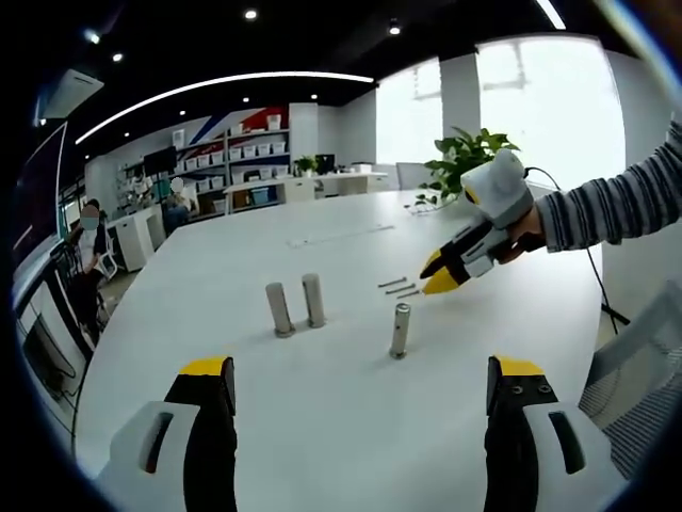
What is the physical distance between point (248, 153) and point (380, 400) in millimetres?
5172

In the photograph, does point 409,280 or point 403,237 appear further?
point 403,237

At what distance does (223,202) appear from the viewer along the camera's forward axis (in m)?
4.213

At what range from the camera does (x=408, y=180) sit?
165.0 cm

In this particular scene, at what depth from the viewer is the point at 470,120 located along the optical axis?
213.6cm

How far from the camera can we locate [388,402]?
0.170m

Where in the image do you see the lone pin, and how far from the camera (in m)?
[400,330], 0.204 m

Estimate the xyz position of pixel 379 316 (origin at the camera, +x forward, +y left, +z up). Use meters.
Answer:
(0.284, -0.031, -0.071)

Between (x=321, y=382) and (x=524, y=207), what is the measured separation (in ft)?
0.924

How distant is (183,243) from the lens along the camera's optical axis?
58.8 centimetres

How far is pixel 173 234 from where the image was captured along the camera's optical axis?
715 mm

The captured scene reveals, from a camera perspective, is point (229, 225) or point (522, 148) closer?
point (229, 225)

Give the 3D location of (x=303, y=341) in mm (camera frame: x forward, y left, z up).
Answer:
(242, 60, -92)

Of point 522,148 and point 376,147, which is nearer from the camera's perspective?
point 522,148

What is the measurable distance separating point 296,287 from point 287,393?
0.633 feet

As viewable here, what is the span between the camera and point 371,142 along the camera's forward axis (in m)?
4.296

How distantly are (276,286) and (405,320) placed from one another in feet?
0.451

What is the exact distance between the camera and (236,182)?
421.6 cm
